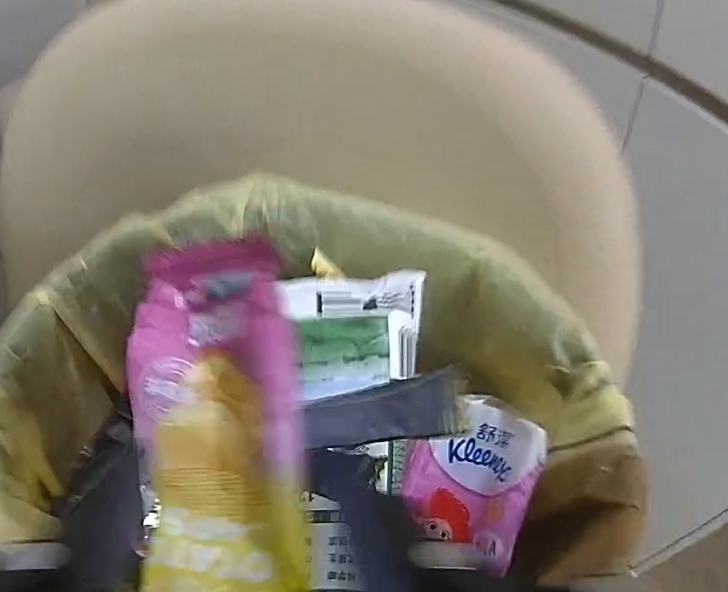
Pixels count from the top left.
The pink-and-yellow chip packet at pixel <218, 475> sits 12.5 cm from the camera.
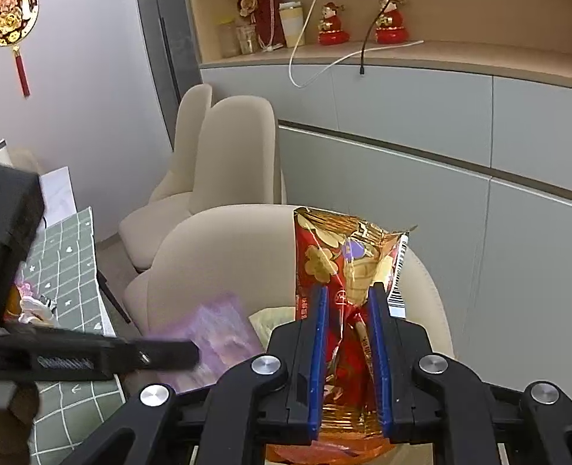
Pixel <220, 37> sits 135.4 cm from the camera.
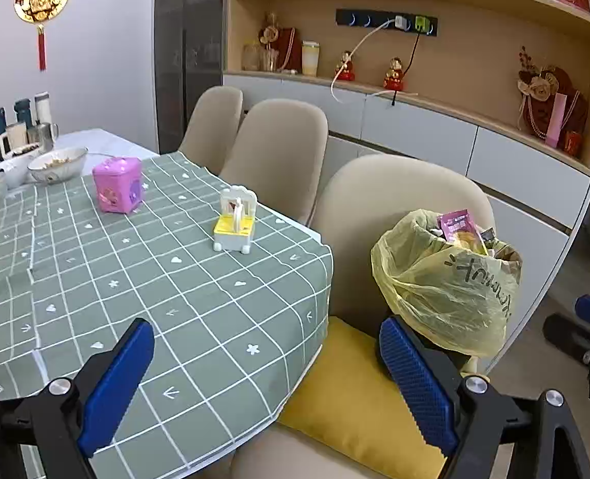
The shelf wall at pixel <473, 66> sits 93.0 cm from the camera.
